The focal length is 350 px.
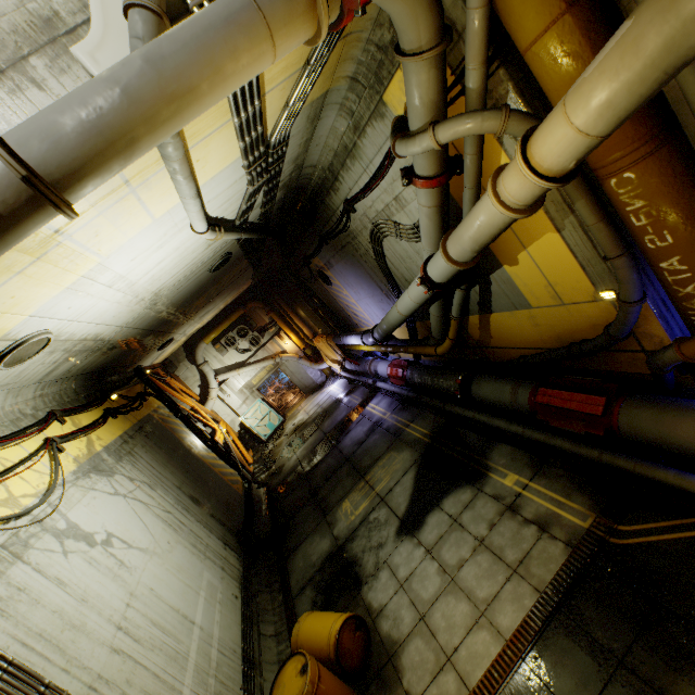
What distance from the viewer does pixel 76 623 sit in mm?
4383

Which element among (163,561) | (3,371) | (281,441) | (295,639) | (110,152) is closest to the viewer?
(110,152)

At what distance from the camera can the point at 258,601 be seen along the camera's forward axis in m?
8.12

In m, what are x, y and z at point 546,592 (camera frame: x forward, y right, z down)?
(4.60, 2.64, 3.24)

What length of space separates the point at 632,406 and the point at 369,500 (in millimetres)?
6081

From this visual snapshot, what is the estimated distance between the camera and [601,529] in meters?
4.73

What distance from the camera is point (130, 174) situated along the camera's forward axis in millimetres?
3740

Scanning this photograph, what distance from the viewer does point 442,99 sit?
4.26 metres

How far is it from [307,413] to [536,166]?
1672 cm

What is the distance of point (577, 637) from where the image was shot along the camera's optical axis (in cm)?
405

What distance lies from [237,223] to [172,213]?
2511 millimetres

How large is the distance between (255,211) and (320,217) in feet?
8.81

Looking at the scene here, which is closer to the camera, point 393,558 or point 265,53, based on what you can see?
point 265,53

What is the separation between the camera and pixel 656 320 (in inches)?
191

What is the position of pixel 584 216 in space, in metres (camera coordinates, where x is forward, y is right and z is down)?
(4.24, 2.90, -1.60)

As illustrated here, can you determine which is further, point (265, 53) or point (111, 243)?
point (111, 243)

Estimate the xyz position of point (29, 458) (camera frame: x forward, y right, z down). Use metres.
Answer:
(5.72, -5.23, 1.83)

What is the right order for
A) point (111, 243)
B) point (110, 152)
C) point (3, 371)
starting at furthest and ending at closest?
point (3, 371)
point (111, 243)
point (110, 152)

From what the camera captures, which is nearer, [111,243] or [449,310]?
[111,243]

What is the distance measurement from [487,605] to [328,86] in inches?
326

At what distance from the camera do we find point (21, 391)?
21.7ft

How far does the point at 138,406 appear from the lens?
1126cm

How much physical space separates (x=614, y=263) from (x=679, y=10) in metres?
2.98
